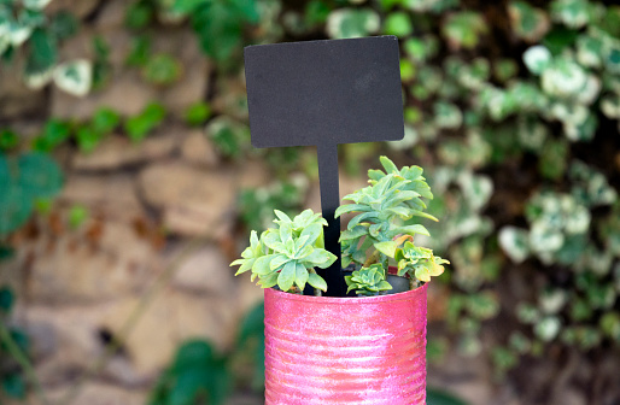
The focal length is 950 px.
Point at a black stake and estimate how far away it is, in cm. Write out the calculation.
Position in the image: (325, 109)
Opposite edges: (322, 41), (337, 294)
Span in the image = sqrt((337 - 322)^2 + (294 - 41)^2) = 253 px
Real span: about 12.2 cm
Distance = focal length * real span / span in the image = 950 * 12.2 / 253 = 45.8 cm
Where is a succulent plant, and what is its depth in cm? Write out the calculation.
Position in the image: (288, 253)
Opposite edges: (235, 274), (323, 240)
Span in the image = sqrt((323 - 235)^2 + (274 - 240)^2) = 94 px
Real span: about 4.3 cm
Distance = focal length * real span / span in the image = 950 * 4.3 / 94 = 43.5 cm
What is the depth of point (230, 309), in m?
0.990
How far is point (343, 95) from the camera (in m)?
0.457
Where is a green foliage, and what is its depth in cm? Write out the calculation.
Position in the image: (390, 223)
Opposite edges: (381, 157), (401, 275)
Span in the image = sqrt((401 - 381)^2 + (275 - 157)^2) = 120 px
Real span: about 5.7 cm
Distance = focal length * real span / span in the image = 950 * 5.7 / 120 = 45.1 cm
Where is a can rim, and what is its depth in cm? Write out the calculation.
Position in the image: (346, 299)
Opposite edges: (265, 298), (425, 291)
Span in the image = sqrt((425 - 265)^2 + (298 - 291)^2) = 160 px
Real span: about 7.3 cm
Distance = focal length * real span / span in the image = 950 * 7.3 / 160 = 43.3 cm
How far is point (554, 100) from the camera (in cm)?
82.3
